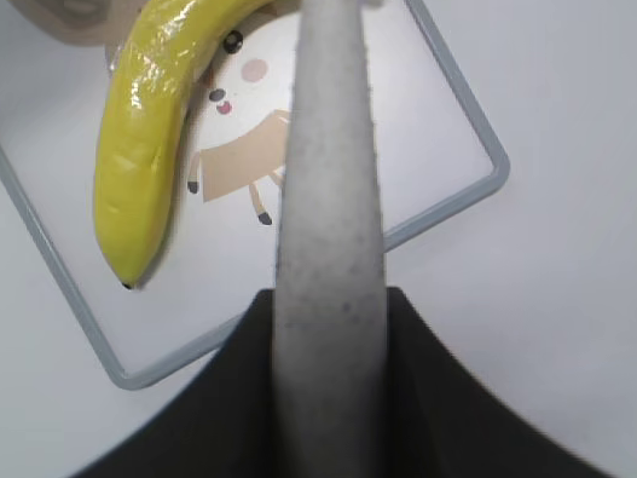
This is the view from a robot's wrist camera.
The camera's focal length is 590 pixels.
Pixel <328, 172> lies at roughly 9.5 cm from the camera.
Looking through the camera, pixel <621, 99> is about 29.1 cm away.
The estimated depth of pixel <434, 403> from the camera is 7.8 cm.
